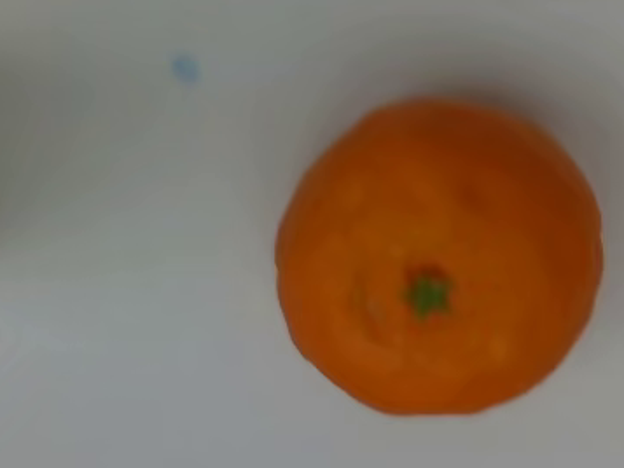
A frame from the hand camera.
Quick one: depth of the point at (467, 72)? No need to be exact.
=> About 11 inches
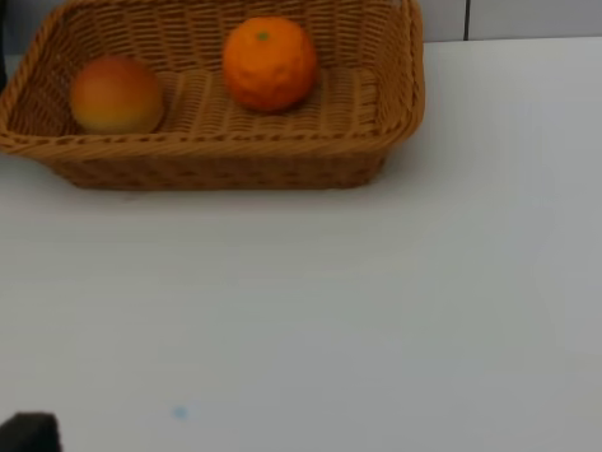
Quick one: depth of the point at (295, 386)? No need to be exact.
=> About 17 inches
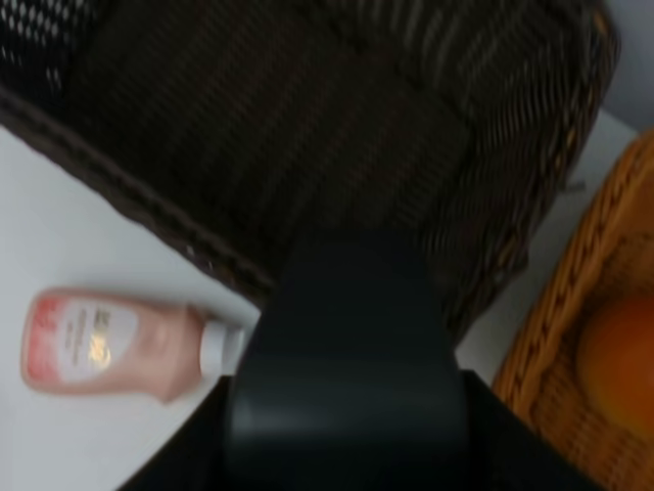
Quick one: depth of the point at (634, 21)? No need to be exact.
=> About 12 inches
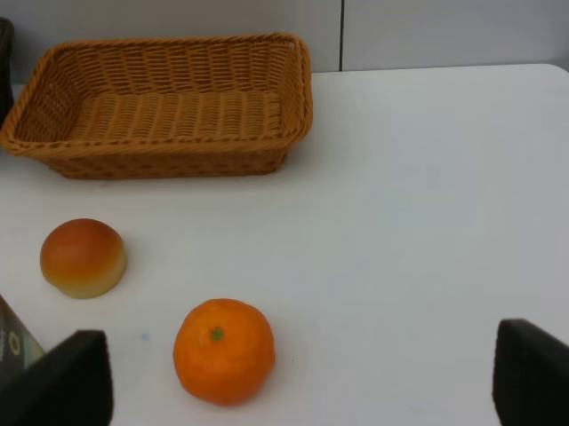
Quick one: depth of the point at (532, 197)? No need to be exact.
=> About 20 inches
